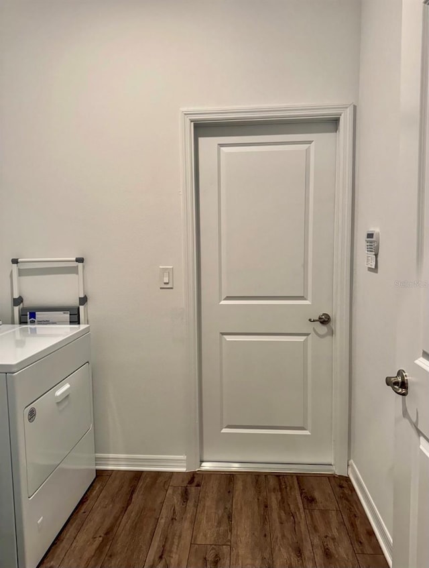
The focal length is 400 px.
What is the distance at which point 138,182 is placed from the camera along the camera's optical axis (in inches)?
89.2

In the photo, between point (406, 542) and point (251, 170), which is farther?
point (251, 170)

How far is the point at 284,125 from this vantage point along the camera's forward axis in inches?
88.1

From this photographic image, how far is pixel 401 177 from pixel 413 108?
17cm

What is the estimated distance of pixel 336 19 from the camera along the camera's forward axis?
2104 millimetres

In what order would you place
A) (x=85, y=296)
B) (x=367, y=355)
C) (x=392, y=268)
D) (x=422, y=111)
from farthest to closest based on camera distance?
(x=85, y=296), (x=367, y=355), (x=392, y=268), (x=422, y=111)

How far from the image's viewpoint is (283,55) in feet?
7.04

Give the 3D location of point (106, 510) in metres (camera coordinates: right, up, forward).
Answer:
(-0.54, -1.13, 2.02)

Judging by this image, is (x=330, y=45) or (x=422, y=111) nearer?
(x=422, y=111)

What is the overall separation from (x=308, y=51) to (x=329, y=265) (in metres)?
1.14

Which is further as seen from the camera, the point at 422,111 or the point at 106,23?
the point at 106,23

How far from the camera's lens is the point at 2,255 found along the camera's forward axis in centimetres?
238

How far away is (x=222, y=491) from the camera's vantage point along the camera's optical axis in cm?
217

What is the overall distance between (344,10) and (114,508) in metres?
2.81

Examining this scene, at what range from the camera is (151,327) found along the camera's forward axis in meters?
2.35

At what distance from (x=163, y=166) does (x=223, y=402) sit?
4.60ft

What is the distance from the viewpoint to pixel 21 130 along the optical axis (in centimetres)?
229

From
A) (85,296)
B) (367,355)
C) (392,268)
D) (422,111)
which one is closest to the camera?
(422,111)

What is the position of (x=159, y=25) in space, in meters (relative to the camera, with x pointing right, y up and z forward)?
(-0.30, 1.39, 2.17)

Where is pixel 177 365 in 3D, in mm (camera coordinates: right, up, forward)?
(-212, -475, 2346)

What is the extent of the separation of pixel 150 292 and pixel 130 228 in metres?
0.38

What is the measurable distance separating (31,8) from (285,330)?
7.46 ft

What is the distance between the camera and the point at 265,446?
2.39m
